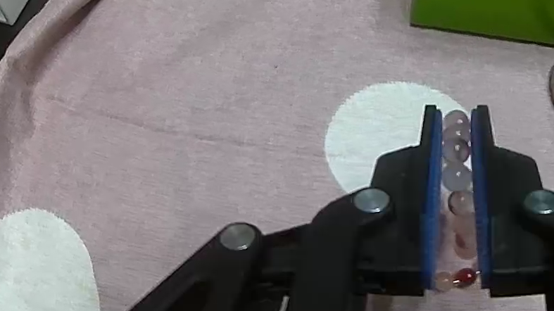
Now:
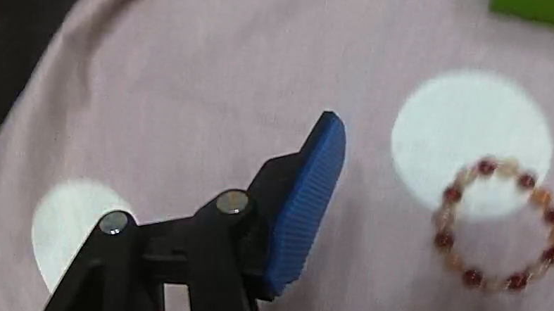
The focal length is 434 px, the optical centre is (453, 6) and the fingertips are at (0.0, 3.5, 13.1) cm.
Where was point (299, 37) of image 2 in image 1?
[231, 57]
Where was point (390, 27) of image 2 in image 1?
[317, 44]
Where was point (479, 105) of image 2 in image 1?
[408, 110]
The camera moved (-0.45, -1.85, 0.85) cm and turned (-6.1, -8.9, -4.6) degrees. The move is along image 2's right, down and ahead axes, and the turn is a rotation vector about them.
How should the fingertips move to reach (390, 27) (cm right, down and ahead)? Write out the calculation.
In image 1: (317, 44)
Lens distortion: small
With the camera's turn undone = (317, 44) rotated by (6.1, 8.9, 4.6) degrees = (388, -11)
Shift in y = -11 - 27 = -38 px
Pixels from centre = -11 - 6 = -17 px
Depth = (focal length * move down - pixels from centre * move ahead) / shift = (434 * (-1.85) - (-17) * 0.85) / (-38) = (-802.9 - (-14.45)) / (-38) = -788.45 / (-38) = 20.7 cm
Right of the camera = (x - centre x) * depth / focal length = (390 - 453) * 20.7 / 434 = -3.0 cm
Down from the camera = (y - centre y) * depth / focal length = (27 - 6) * 20.7 / 434 = 1.0 cm
From the fingertips = (right, down, depth) - fingertips = (-3.0, 1.0, 20.7) - (0.0, 3.5, 13.1) = (-3.0, -2.5, 7.6) cm
Would the fingertips close on that exact spot? no
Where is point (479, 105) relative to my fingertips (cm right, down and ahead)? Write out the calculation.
In image 1: (408, 110)
Lens distortion: small
With the camera's turn undone = (408, 110) rotated by (6.1, 8.9, 4.6) degrees = (470, 61)
Shift in y = 61 - 105 = -44 px
Pixels from centre = 61 - 6 = 55 px
Depth = (focal length * move down - pixels from centre * move ahead) / shift = (434 * (-1.85) - 55 * 0.85) / (-44) = (-802.9 - 46.75) / (-44) = -849.65 / (-44) = 19.3 cm
Right of the camera = (x - centre x) * depth / focal length = (479 - 453) * 19.3 / 434 = 1.2 cm
Down from the camera = (y - centre y) * depth / focal length = (105 - 6) * 19.3 / 434 = 4.4 cm
From the fingertips = (right, down, depth) - fingertips = (1.2, 4.4, 19.3) - (0.0, 3.5, 13.1) = (1.2, 0.9, 6.2) cm
Would the fingertips close on that exact spot? no
